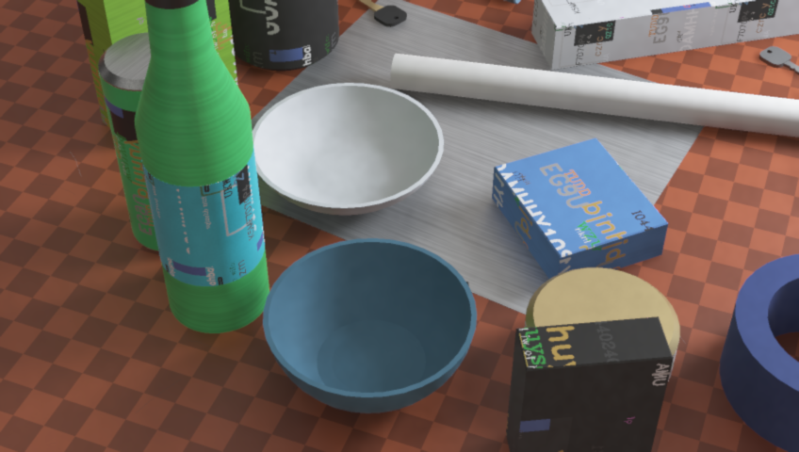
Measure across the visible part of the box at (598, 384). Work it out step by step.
Actual span ≈ 7.6 cm
Endpoints: (511, 384), (666, 384)
Span in pixels = 666 - 511 = 155 px
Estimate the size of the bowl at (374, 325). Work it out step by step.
Actual span ≈ 11.4 cm
Endpoints: (263, 325), (475, 325)
Span in pixels = 475 - 263 = 212 px
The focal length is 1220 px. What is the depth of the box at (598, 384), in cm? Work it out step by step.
Depth = focal length · actual span / span in pixels = 1220 · 7.6 / 155 = 59.8 cm
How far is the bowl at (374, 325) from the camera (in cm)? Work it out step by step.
Depth = focal length · actual span / span in pixels = 1220 · 11.4 / 212 = 65.6 cm
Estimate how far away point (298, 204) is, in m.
0.761
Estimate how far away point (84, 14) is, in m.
0.788
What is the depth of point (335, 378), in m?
0.685
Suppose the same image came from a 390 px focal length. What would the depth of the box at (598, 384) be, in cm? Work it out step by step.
Depth = focal length · actual span / span in pixels = 390 · 7.6 / 155 = 19.1 cm
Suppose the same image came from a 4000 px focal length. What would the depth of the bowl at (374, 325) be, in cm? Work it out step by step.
Depth = focal length · actual span / span in pixels = 4000 · 11.4 / 212 = 215.1 cm
